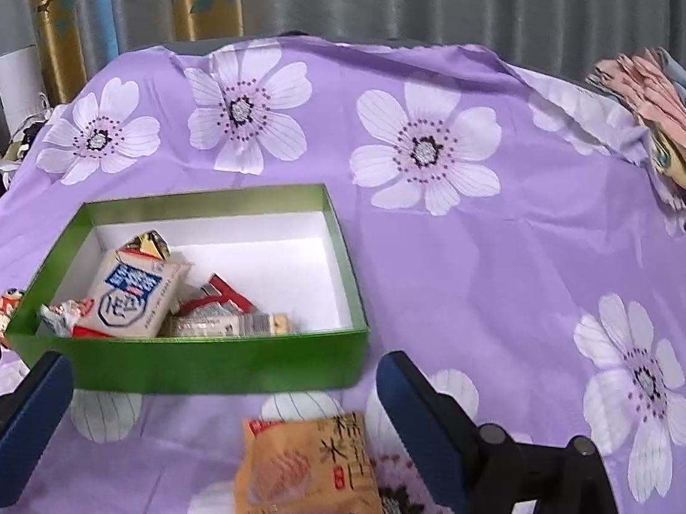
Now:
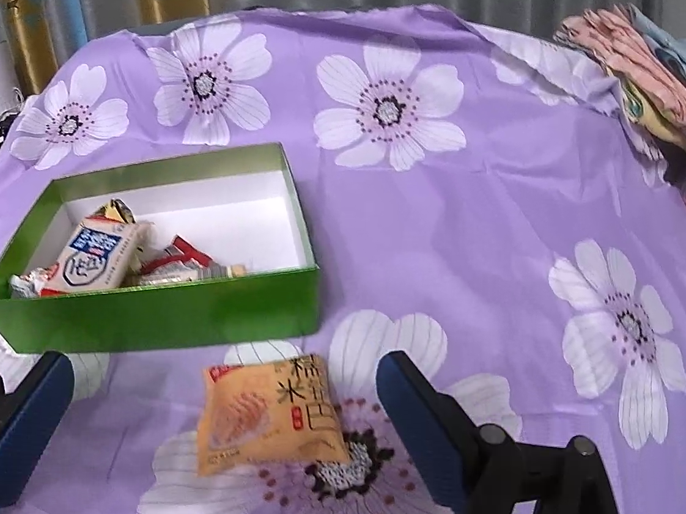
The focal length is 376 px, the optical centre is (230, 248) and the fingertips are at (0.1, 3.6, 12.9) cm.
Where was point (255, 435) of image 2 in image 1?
[298, 493]
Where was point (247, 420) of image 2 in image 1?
[290, 478]
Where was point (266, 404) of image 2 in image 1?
[309, 463]
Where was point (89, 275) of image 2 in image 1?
[127, 317]
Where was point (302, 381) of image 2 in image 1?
[345, 440]
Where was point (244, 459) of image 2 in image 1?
out of view
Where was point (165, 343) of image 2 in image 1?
[202, 389]
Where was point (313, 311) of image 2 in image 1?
[354, 367]
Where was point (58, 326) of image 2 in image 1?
[91, 366]
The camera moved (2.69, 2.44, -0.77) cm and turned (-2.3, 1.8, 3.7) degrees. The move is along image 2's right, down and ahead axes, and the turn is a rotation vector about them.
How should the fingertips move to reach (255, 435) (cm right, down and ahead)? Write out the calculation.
In image 1: (298, 493)
Lens distortion: too large to triangulate
Depth by eye ≈ 19.1 cm
Right of the camera ≈ 1.4 cm
Down from the camera ≈ 10.4 cm
Offset = (right, down, depth) - fingertips = (1.4, 10.4, 19.1) - (0.1, 3.6, 12.9) = (1.3, 6.8, 6.2) cm
Would closing now pinch that exact spot? no
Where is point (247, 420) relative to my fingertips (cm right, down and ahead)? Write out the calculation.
In image 1: (290, 478)
Lens distortion: too large to triangulate
Depth by eye ≈ 20.0 cm
Right of the camera ≈ 1.0 cm
Down from the camera ≈ 9.9 cm
Offset = (right, down, depth) - fingertips = (1.0, 9.9, 20.0) - (0.1, 3.6, 12.9) = (0.9, 6.3, 7.1) cm
Would closing now pinch that exact spot? no
